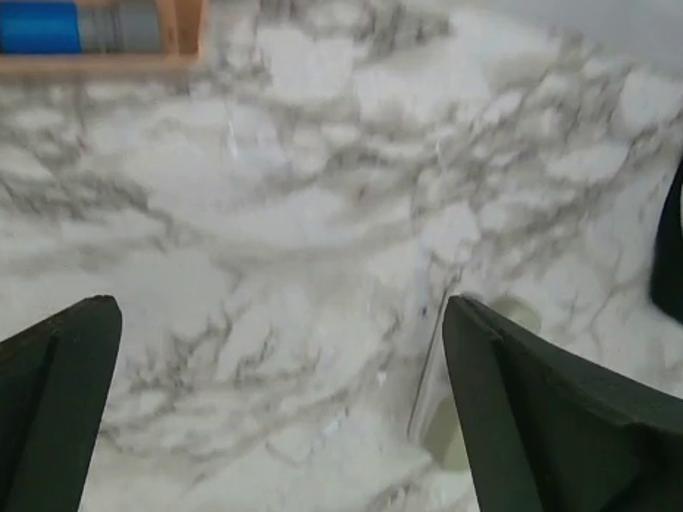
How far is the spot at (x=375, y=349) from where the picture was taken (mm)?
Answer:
343 millimeters.
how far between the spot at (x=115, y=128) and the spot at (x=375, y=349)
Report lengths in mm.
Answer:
188 millimeters.
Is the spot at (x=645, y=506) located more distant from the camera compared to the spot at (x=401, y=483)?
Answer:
No.
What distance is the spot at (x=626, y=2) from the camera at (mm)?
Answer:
330 millimeters.
